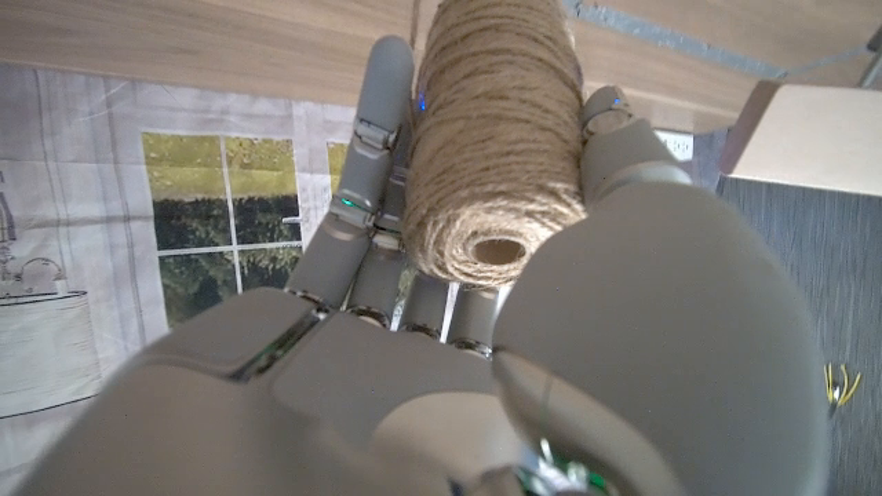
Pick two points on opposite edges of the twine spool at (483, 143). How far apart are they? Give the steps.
Physical size ≈ 5.0 cm
Endpoints: (414, 143), (580, 143)
Size in pixels = 580 - 414 = 166 px
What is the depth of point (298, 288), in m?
0.090
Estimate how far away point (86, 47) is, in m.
0.274
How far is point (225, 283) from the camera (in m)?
0.383
